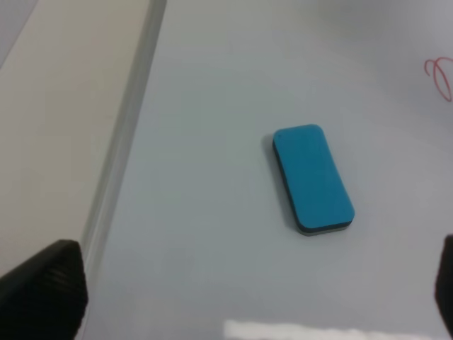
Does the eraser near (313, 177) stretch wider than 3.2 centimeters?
yep
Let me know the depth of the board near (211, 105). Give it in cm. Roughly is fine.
46 centimeters
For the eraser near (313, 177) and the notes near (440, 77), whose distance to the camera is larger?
the notes
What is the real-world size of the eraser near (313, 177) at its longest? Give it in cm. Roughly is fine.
11 centimeters
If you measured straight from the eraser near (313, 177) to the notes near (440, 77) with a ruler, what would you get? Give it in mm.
199 millimeters
